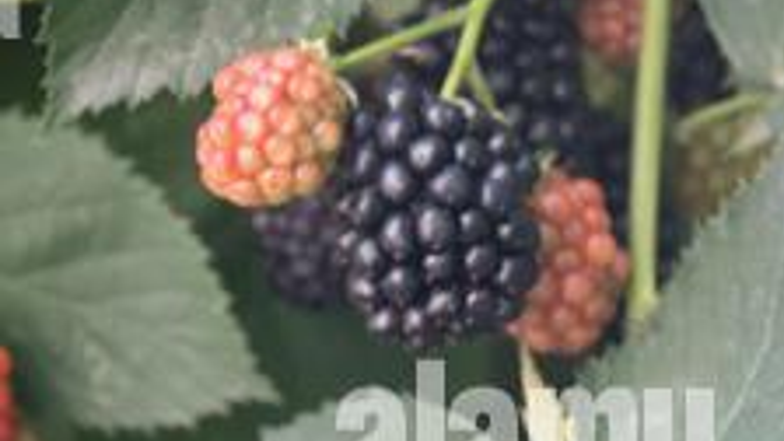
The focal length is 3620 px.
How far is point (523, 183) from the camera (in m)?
0.36
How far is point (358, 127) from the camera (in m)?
0.36
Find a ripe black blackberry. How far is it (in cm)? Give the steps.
Location: (435, 218)
Endpoints: (411, 71), (449, 341)
Size in pixels = √((449 - 411)² + (341 - 71)²) = 273 px
True size ≈ 2.7 cm
Distance = focal length × true size / size in pixels = 3620 × 2.7 / 273 = 35.8 cm
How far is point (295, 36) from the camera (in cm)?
36.3
